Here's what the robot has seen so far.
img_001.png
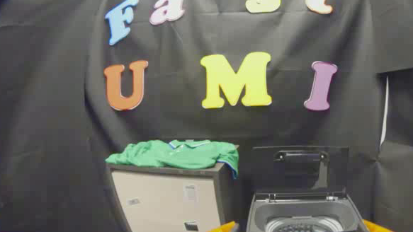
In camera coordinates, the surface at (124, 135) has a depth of 133.0 centimetres.
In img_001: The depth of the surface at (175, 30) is 121.8 centimetres.
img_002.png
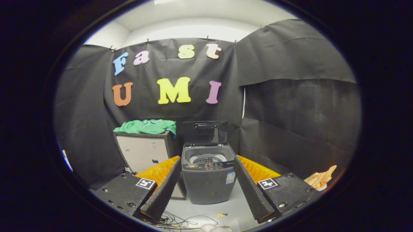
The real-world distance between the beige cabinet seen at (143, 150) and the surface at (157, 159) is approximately 13.1 centimetres.
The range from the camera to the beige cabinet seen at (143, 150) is 63.2 centimetres.
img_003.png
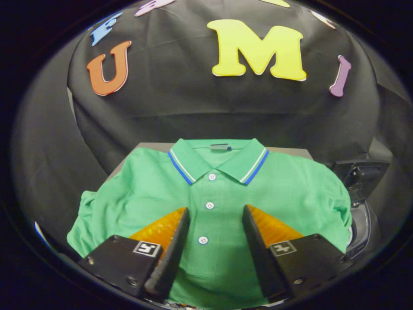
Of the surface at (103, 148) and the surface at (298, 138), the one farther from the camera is the surface at (103, 148).
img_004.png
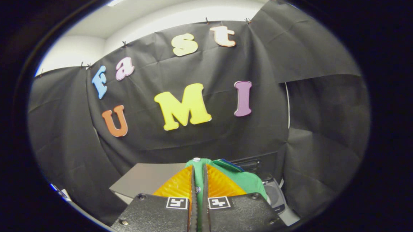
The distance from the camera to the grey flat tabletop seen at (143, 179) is 41.3 centimetres.
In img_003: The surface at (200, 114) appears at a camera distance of 62.4 centimetres.
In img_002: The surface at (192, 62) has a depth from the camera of 103.2 centimetres.
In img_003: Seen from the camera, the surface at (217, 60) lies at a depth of 43.1 centimetres.
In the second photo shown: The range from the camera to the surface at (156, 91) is 103.3 centimetres.
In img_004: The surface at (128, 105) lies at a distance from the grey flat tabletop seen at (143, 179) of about 64.5 centimetres.
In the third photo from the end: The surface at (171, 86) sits 105.2 centimetres from the camera.
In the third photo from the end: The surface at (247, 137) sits 109.9 centimetres from the camera.
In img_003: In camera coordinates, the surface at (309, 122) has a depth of 55.4 centimetres.
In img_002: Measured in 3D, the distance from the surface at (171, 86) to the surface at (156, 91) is 18.8 centimetres.
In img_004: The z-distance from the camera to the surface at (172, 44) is 65.8 centimetres.
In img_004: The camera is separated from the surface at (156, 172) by 48.2 centimetres.
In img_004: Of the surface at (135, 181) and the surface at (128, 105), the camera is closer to the surface at (135, 181).
